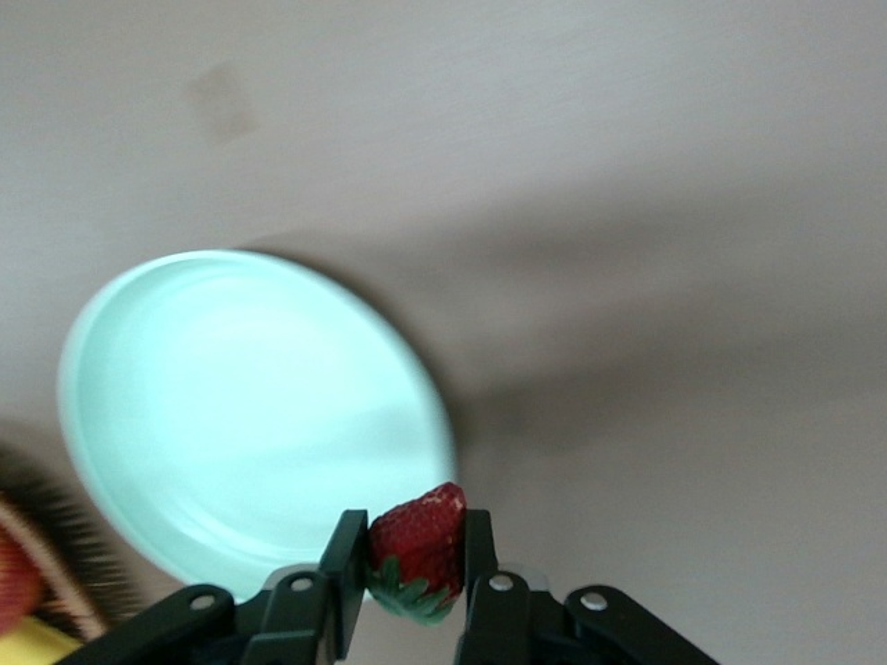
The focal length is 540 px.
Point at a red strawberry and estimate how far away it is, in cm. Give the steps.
Position in the image: (424, 543)
Opposite edges: (414, 619), (417, 497)
Apparent size = sqrt((417 - 414)^2 + (619 - 497)^2) = 122 px
Physical size: about 3.2 cm
Depth = focal length * physical size / apparent size = 540 * 3.2 / 122 = 14.2 cm
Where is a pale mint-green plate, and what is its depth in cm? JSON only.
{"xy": [250, 402], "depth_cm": 27.7}
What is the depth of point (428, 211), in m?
0.24
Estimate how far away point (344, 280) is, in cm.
25.2
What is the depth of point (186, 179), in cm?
24.9
